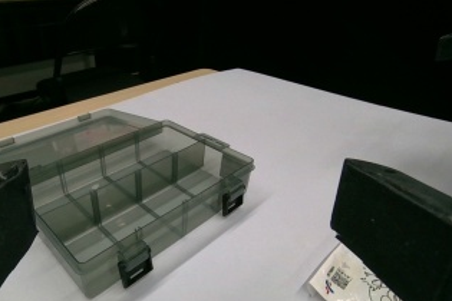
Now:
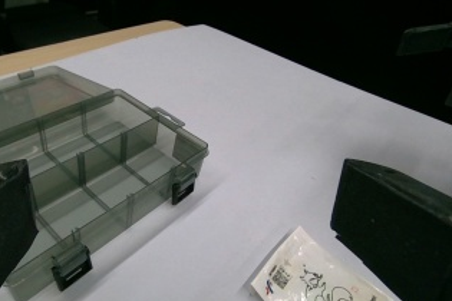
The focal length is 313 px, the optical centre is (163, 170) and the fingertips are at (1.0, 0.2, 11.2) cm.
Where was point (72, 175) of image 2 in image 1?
[129, 194]
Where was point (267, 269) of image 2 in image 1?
[324, 269]
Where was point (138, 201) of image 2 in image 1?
[192, 208]
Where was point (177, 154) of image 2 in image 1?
[223, 173]
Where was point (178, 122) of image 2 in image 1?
[223, 144]
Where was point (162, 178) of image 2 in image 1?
[212, 188]
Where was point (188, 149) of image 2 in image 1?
[234, 167]
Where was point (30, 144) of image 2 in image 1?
[92, 169]
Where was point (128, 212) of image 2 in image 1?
[183, 222]
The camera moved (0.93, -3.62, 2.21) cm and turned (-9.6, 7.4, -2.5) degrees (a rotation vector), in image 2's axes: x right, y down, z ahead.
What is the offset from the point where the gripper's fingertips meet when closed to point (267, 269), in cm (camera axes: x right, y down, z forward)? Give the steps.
Same point in image 1: (324, 269)
Lens distortion: small
With the camera's turn undone = (324, 269) rotated by (9.6, -7.4, 2.5) degrees = (268, 215)
Shift in y = 215 - 269 = -54 px
Pixels from centre = 215 - 170 = 45 px
Depth = (focal length * move down - pixels from centre * move ahead) / shift = (313 * (-3.62) - 45 * 2.21) / (-54) = (-1133.06 - 99.45) / (-54) = -1232.51 / (-54) = 22.8 cm
Right of the camera = (x - centre x) * depth / focal length = (267 - 163) * 22.8 / 313 = 7.6 cm
Down from the camera = (y - centre y) * depth / focal length = (269 - 170) * 22.8 / 313 = 7.2 cm
Offset = (right, down, depth) - fingertips = (7.6, 7.2, 22.8) - (1.0, 0.2, 11.2) = (6.6, 7.0, 11.6) cm
Would the fingertips close on that exact spot? no
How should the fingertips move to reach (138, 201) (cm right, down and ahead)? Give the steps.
Same point in image 1: (192, 208)
Lens distortion: small
With the camera's turn undone = (192, 208) rotated by (9.6, -7.4, 2.5) degrees = (151, 156)
Shift in y = 156 - 201 = -45 px
Pixels from centre = 156 - 170 = -14 px
Depth = (focal length * move down - pixels from centre * move ahead) / shift = (313 * (-3.62) - (-14) * 2.21) / (-45) = (-1133.06 - (-30.94)) / (-45) = -1102.12 / (-45) = 24.5 cm
Right of the camera = (x - centre x) * depth / focal length = (138 - 163) * 24.5 / 313 = -2.0 cm
Down from the camera = (y - centre y) * depth / focal length = (201 - 170) * 24.5 / 313 = 2.4 cm
Offset = (right, down, depth) - fingertips = (-2.0, 2.4, 24.5) - (1.0, 0.2, 11.2) = (-3.0, 2.2, 13.3) cm
Would the fingertips close on that exact spot? no
